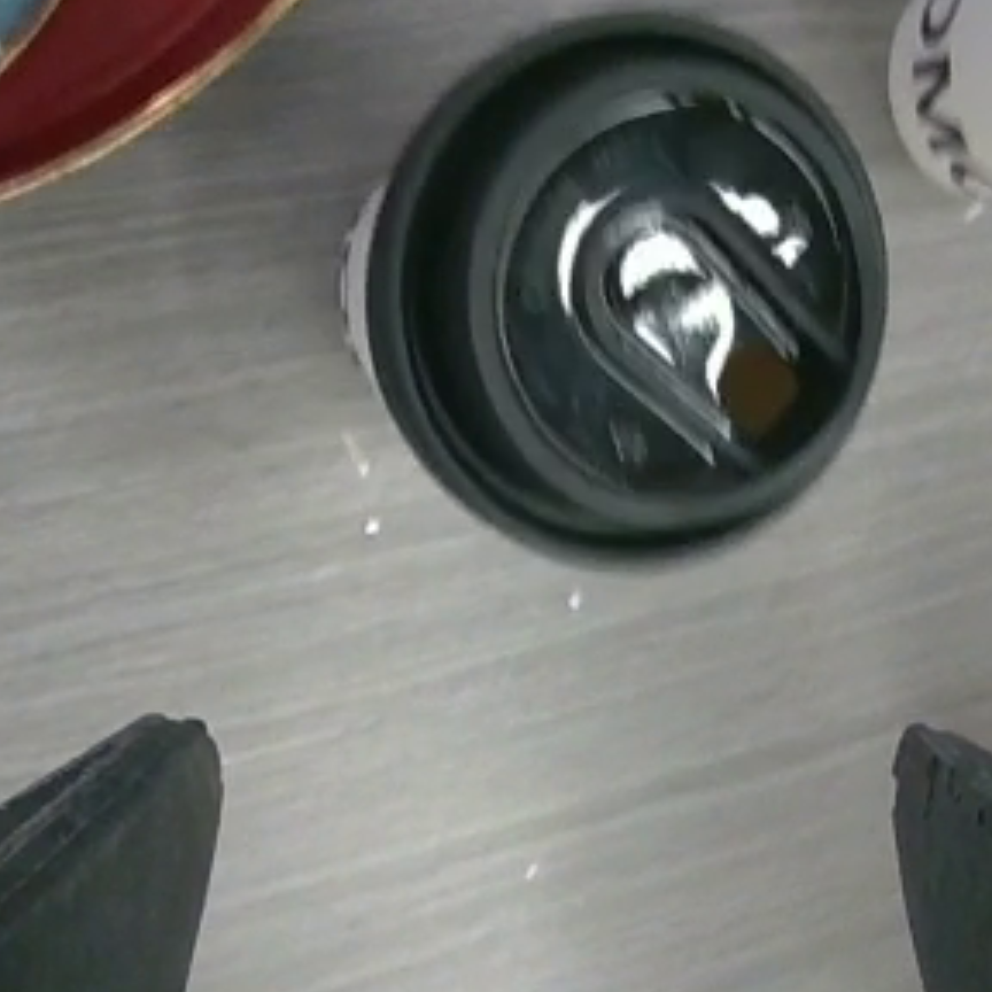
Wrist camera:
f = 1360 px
How broad is the cup at (614, 270)?
1. 22.9 cm
2. 14.0 cm
3. 8.5 cm
4. 5.2 cm
Answer:
3. 8.5 cm
Where along the depth axis is the cup at (614, 270), counting from the camera?
1. 20.2 cm
2. 11.4 cm
Answer:
1. 20.2 cm
